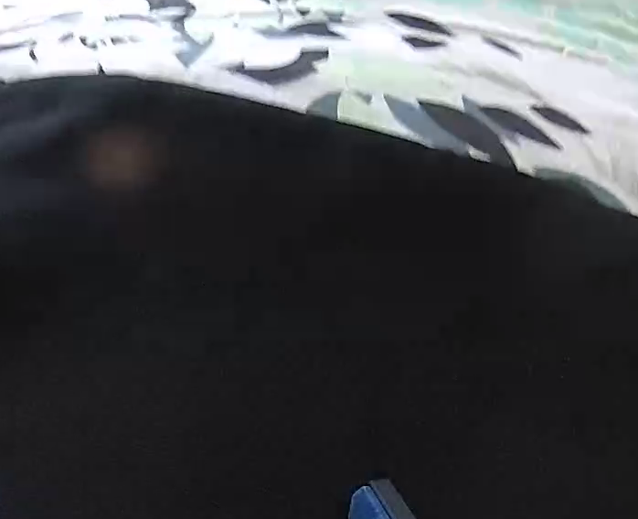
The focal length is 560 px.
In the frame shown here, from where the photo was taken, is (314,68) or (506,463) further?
(314,68)

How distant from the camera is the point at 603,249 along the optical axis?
0.651 feet

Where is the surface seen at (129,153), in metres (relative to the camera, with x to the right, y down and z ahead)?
(-0.060, -0.035, 0.173)

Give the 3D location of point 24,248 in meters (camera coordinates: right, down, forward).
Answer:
(-0.086, -0.005, 0.151)

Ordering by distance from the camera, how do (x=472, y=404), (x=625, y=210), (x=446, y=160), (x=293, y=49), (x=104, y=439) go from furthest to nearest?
(x=293, y=49)
(x=625, y=210)
(x=446, y=160)
(x=472, y=404)
(x=104, y=439)

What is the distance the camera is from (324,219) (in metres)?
0.175

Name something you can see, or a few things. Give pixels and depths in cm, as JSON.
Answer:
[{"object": "pants", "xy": [162, 333], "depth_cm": 14.7}]

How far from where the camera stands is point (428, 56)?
0.867ft

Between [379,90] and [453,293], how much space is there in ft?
0.351

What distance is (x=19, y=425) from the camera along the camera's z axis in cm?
12.7

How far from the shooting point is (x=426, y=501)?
0.139m

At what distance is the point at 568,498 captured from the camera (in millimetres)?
146

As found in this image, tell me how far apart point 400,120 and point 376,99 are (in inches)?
0.58

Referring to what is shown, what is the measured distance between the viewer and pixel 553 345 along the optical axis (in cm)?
17.2

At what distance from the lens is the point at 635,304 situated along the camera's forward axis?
0.190 metres

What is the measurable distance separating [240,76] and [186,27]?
0.169 ft

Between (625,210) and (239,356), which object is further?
(625,210)

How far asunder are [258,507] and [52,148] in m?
0.131
